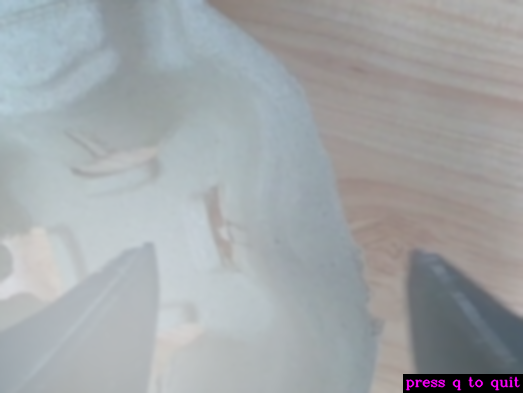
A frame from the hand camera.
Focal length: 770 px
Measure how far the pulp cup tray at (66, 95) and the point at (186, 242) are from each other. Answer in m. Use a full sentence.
Going straight from the pulp cup tray at (66, 95) to the point at (186, 242) covers 0.055 metres.

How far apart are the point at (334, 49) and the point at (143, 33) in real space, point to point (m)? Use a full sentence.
The Euclidean distance from the point at (334, 49) to the point at (143, 33) measures 0.055 metres.

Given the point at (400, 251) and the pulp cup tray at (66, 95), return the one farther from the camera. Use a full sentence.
Depth comparison of the point at (400, 251) and the pulp cup tray at (66, 95): the farther is the point at (400, 251).

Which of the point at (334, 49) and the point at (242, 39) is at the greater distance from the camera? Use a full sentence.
Between the point at (334, 49) and the point at (242, 39), the object deeper in the scene is the point at (334, 49).

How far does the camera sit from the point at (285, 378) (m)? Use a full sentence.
Seen from the camera, the point at (285, 378) lies at a depth of 0.163 metres.

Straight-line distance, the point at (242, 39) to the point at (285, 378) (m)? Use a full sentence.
From the point at (242, 39) to the point at (285, 378) it is 0.070 metres.

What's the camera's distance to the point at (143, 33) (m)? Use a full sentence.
As far as I can tell, the point at (143, 33) is 0.155 metres from the camera.

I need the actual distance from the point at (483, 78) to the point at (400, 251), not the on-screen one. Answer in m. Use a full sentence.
A straight line from the point at (483, 78) to the point at (400, 251) would be 0.047 metres long.

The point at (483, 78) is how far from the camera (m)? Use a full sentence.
In camera coordinates, the point at (483, 78) has a depth of 0.188 metres.

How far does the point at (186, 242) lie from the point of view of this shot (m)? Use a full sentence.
The estimated depth of the point at (186, 242) from the camera is 0.197 metres.

